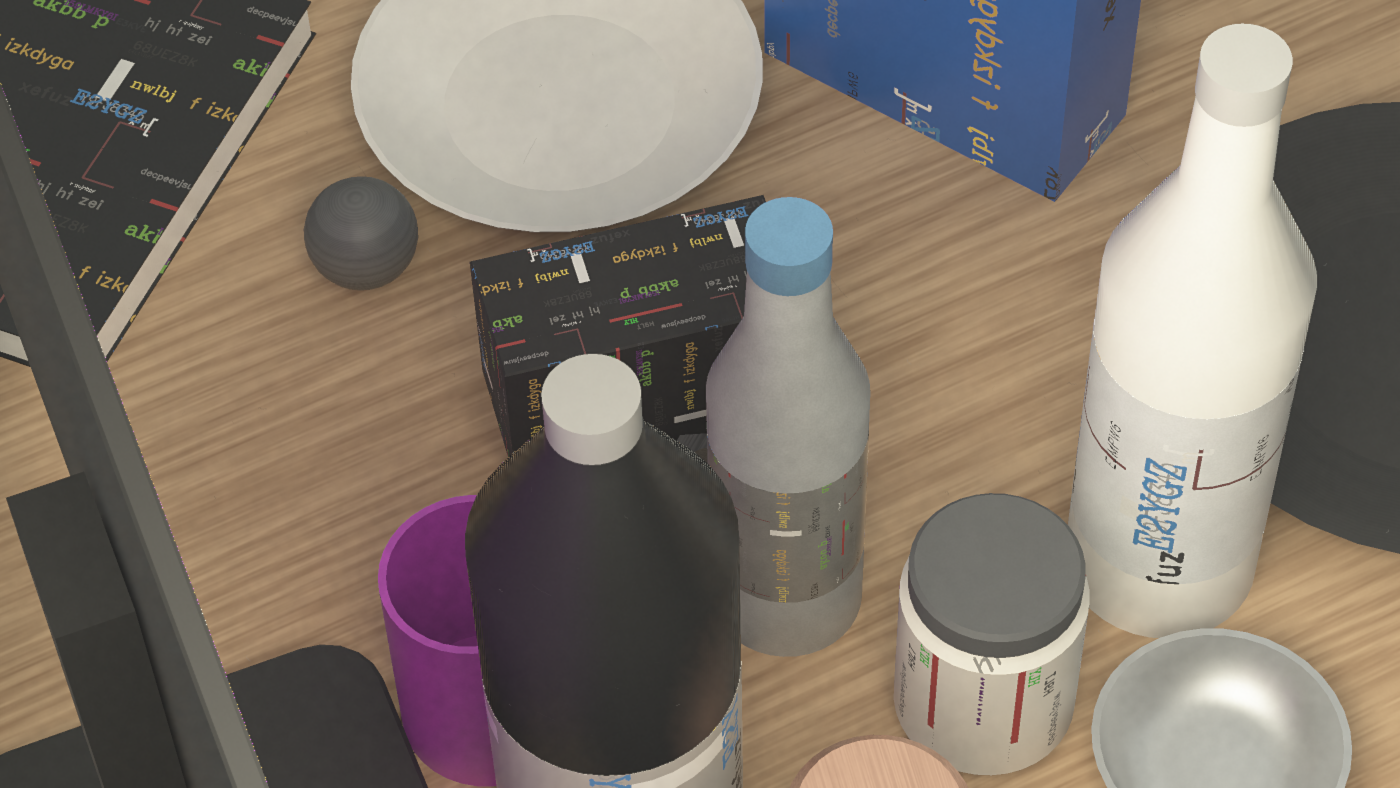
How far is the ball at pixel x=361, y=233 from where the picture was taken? About 139 centimetres
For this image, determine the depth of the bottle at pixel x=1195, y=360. About 117 centimetres
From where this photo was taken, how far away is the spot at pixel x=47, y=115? About 146 centimetres
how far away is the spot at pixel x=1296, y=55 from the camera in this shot About 150 centimetres
